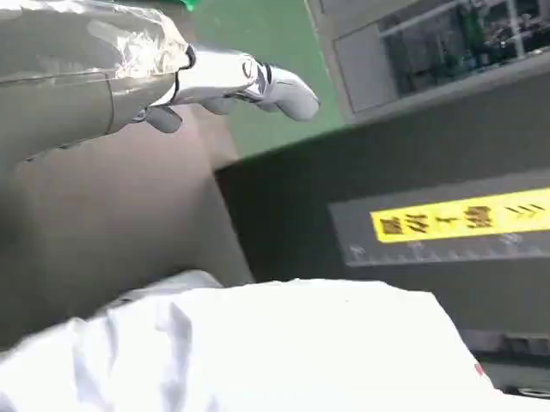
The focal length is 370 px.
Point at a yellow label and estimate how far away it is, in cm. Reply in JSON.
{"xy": [526, 210], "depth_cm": 19.2}
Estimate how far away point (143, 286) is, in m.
0.240
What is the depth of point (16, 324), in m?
0.176
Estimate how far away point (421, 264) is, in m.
0.233
